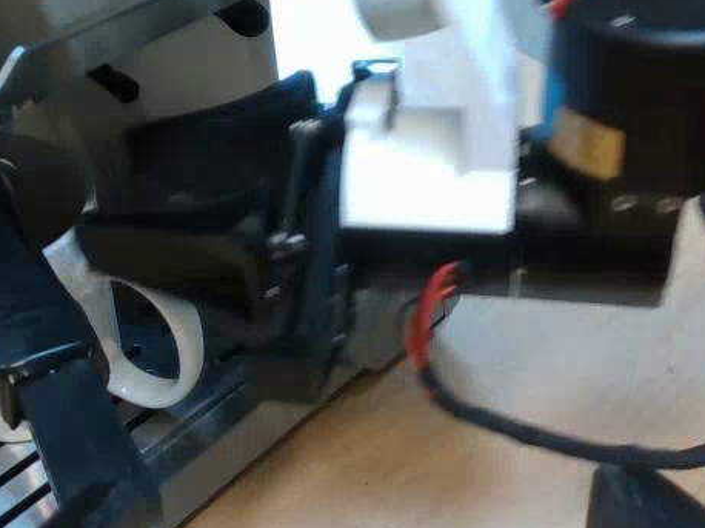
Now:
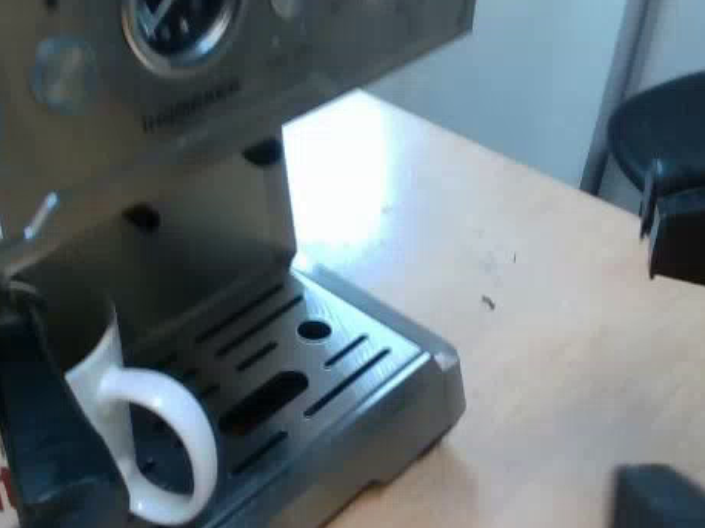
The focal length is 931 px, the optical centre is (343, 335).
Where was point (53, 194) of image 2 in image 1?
[19, 45]
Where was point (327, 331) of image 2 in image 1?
hidden
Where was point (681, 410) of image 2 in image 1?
[677, 301]
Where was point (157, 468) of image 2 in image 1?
[143, 353]
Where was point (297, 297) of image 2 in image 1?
hidden
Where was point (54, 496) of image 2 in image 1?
[29, 362]
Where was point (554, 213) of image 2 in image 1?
hidden
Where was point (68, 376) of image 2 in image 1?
[45, 250]
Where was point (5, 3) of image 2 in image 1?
out of view
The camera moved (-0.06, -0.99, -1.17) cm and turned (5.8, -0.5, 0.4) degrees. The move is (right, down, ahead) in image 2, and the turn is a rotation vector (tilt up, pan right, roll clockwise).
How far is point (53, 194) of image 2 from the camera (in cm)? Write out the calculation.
Same point in image 1: (19, 45)
Lens distortion: small
Corrected for the turn = (19, 45) rotated by (-5.8, 0.5, -0.4) degrees = (35, 148)
Parallax in y = 148 - 194 = -46 px
Pixels from centre = 148 - 335 = -187 px
Depth = (focal length · move down - pixels from centre · move ahead) / parallax = (931 · (-0.99) - (-187) · (-1.17)) / (-46) = (-921.69 - 218.79) / (-46) = -1140.48 / (-46) = 24.8 cm
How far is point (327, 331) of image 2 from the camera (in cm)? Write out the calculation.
Same point in image 1: hidden, so can't triangulate
Depth by eye ≈ 49.9 cm
